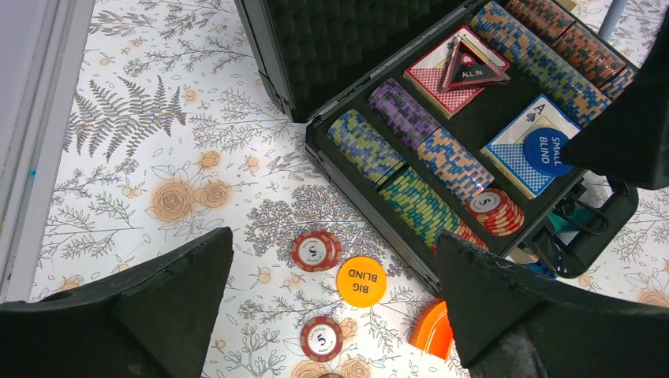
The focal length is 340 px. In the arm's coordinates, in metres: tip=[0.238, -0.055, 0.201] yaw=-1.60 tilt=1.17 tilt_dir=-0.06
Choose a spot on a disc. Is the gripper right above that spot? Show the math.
Disc: pixel (321, 336)
Where the gripper would land: (319, 269)
Error right in the picture ~ 0.003 m
Error up in the picture ~ -0.061 m
Picture right, in the arm's axes = (cos(yaw), sin(yaw)) = (cos(-1.60), sin(-1.60)) = (-0.029, -1.000)
Picture up, in the arm's axes = (-sin(yaw), cos(yaw)) = (1.000, -0.029)
Move = error right * picture right + error up * picture up = 0.003 * (-0.029, -1.000) + (-0.061) * (1.000, -0.029) = (-0.061, -0.001) m
Target = tip + move = (0.238, -0.055) + (-0.061, -0.001) = (0.177, -0.056) m
Distance to move = sqrt((-0.061)**2 + (-0.001)**2) = 0.061 m
Lined up (within 0.02 m)? 0.061 >= 0.02, so no
